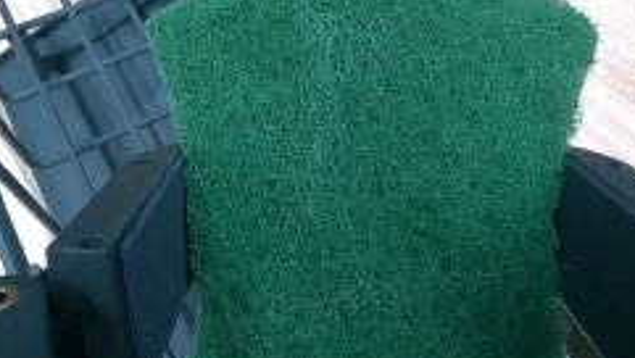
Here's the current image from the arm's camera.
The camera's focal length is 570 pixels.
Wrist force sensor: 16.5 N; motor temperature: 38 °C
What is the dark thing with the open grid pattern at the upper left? Part of a basket
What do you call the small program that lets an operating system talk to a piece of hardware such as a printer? A device driver
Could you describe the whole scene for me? A rough, fibrous green pad fills the middle of the view, with a dark gripper finger on either side of it. Behind it at the upper left is part of a dark basket with an open grid. The surface underneath is pale and looks like wood.
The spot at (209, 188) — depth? 90 millimeters
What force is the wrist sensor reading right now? The wrist force sensor reads 16.5 N.
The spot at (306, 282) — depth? 84 millimeters
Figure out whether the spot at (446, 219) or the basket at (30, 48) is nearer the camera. The spot at (446, 219)
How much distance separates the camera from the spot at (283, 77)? 88 millimeters
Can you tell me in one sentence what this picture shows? A green scouring pad is held between two dark gripper fingers, with a dark grid-sided basket behind it on a pale wood-look surface.
